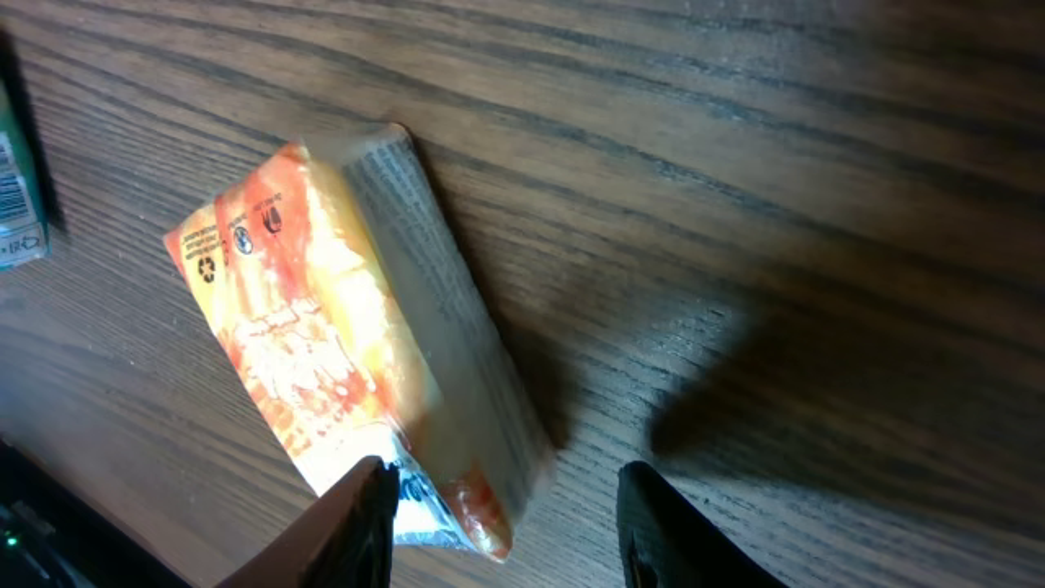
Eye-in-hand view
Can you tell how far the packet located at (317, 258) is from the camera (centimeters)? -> 8 cm
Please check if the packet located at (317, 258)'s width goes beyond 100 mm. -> no
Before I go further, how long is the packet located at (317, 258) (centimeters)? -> 7 cm
